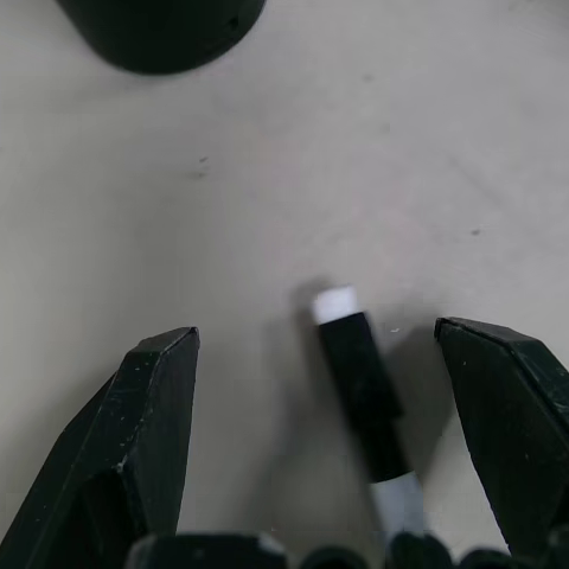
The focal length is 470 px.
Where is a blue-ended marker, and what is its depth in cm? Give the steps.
Position in the image: (368, 396)
Edges: (347, 421), (399, 404)
Size in the image = √((399 - 347)² + (421 - 404)²) = 55 px
Real size ≈ 1.1 cm
Distance from the camera = focal length × real size / size in the image = 470 × 1.1 / 55 = 9.4 cm
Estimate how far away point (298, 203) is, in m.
0.120
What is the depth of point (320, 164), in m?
0.123
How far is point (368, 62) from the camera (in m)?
0.131
